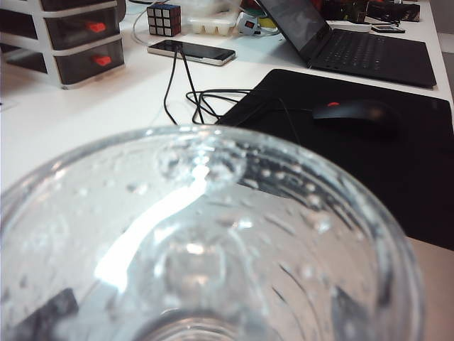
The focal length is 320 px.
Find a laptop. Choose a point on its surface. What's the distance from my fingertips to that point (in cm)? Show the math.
Where the fingertips would meet: pixel (201, 300), depth ≈ 9.5 cm
Laptop: pixel (358, 53), depth ≈ 65.2 cm
Forward = object depth - fingertip depth = 65.2 - 9.5 = 55.7 cm
Right of the fingertips ≈ 26.2 cm
Down from the fingertips ≈ -27.5 cm
Distance = sqrt(forward^2 + right^2 + down^2) = sqrt(55.7^2 + 26.2^2 + (-27.5)^2) = 67.4 cm
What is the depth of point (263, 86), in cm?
51.3
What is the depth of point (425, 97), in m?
0.502
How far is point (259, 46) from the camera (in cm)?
71.2
